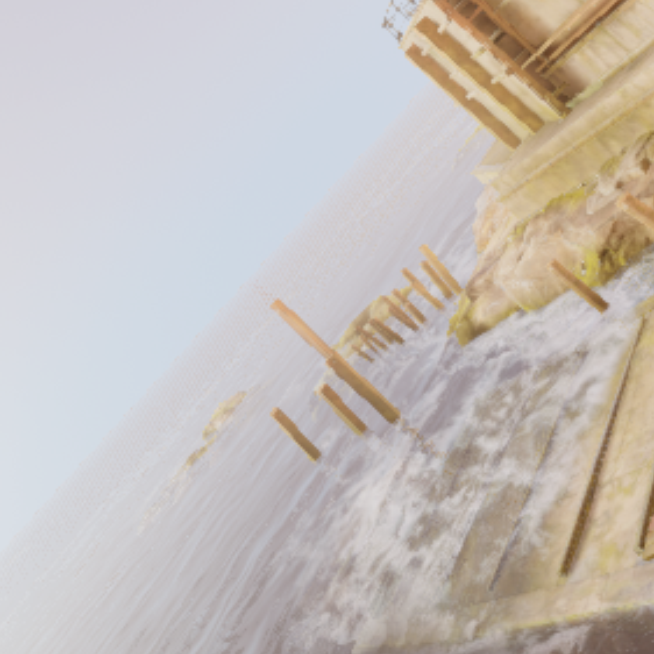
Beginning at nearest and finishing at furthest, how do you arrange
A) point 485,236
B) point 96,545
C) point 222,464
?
point 485,236
point 222,464
point 96,545

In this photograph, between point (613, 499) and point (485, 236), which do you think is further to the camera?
point (485, 236)

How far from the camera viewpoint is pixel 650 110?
17.1 metres

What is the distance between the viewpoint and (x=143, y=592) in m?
42.1

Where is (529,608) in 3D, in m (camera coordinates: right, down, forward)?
(2.86, 3.91, 11.92)

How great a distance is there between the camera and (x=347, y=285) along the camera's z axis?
68.0 meters

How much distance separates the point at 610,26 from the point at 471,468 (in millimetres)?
11136

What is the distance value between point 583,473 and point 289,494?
1997 centimetres

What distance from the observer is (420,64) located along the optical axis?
25.4 metres

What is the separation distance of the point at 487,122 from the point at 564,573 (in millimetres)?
17754

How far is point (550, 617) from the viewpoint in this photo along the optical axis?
11389 mm

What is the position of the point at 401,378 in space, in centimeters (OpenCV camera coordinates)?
(287, 177, 3082)

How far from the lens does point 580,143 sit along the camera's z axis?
18826mm

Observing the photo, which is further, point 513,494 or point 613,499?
point 513,494

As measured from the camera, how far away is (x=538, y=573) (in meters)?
12.4

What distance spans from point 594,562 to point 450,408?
12400 millimetres

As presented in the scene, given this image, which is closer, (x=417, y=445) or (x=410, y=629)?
(x=410, y=629)

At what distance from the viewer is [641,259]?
57.4 feet

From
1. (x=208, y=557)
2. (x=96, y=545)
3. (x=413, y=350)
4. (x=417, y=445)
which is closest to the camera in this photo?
(x=417, y=445)

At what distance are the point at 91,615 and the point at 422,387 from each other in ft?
109

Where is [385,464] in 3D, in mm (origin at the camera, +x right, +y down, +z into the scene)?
(1752, 4115, 25058)

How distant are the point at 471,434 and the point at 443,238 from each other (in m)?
28.3

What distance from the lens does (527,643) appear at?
11998 millimetres
